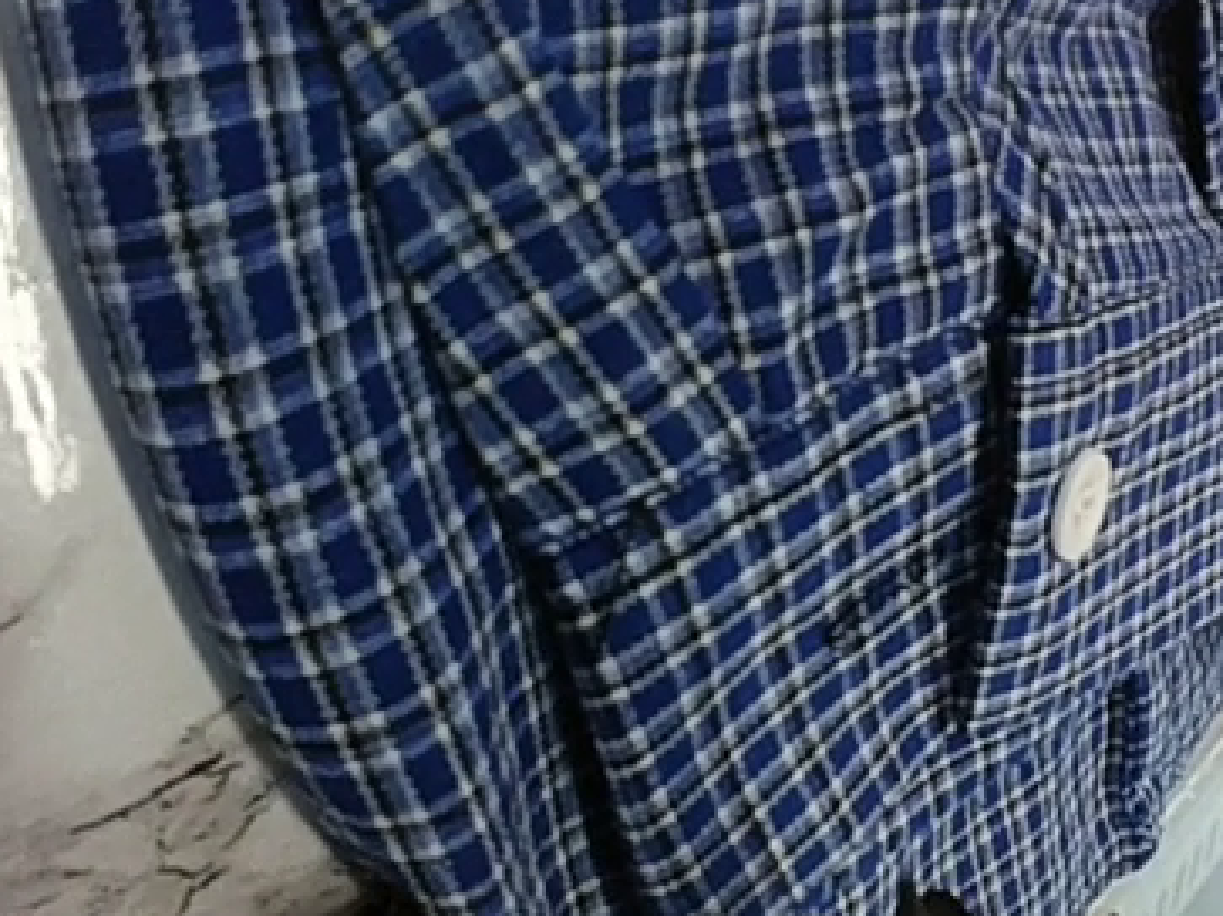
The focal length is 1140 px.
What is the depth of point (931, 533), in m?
0.11
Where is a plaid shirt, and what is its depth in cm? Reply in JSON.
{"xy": [736, 55], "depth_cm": 8.7}
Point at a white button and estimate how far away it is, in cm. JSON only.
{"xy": [1086, 483], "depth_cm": 11.7}
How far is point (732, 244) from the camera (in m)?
0.09
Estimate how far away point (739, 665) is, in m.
0.10
